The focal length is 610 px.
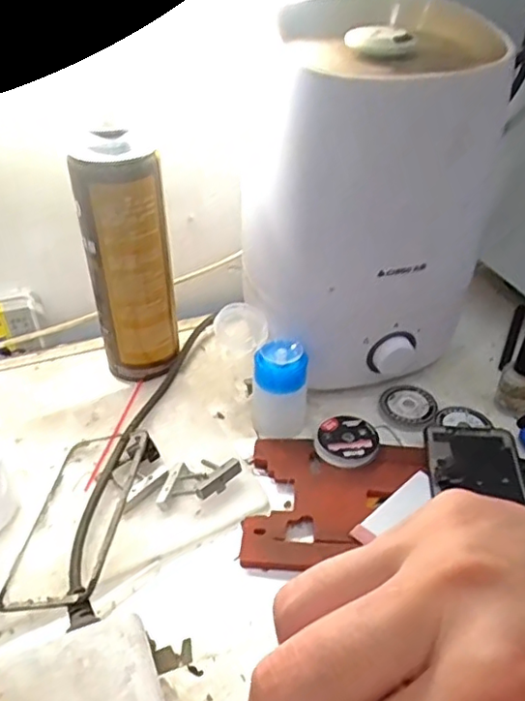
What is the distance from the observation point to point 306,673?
0.134 meters

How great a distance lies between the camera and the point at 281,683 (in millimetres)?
135

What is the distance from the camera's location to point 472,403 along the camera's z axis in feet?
1.743

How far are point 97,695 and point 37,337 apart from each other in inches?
14.51

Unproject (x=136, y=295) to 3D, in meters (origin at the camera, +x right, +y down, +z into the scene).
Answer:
(-0.100, -0.043, 0.491)

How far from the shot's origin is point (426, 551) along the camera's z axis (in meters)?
0.149

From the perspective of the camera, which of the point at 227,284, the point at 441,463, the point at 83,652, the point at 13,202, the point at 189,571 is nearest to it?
the point at 83,652

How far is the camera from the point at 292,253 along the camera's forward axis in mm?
439

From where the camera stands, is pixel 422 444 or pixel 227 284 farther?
pixel 227 284

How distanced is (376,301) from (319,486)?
0.144 m

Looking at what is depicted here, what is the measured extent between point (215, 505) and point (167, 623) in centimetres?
8.6

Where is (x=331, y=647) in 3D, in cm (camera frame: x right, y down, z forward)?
(1.5, 6.7, 13.5)

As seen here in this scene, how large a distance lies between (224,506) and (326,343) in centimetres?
14.4

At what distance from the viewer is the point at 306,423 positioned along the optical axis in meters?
0.501

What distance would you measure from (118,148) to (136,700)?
33.7 cm

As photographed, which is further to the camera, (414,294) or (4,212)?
(4,212)

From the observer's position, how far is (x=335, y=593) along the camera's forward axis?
6.13 inches

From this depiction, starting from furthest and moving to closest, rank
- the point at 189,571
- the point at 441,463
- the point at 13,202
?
the point at 13,202 → the point at 441,463 → the point at 189,571

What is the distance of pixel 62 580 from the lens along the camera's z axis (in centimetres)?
37.6

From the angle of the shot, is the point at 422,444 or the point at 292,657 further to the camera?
the point at 422,444

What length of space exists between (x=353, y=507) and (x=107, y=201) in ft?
0.895

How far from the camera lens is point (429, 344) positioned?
0.508 metres

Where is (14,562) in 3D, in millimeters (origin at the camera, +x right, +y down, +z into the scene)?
(-160, 136, 392)
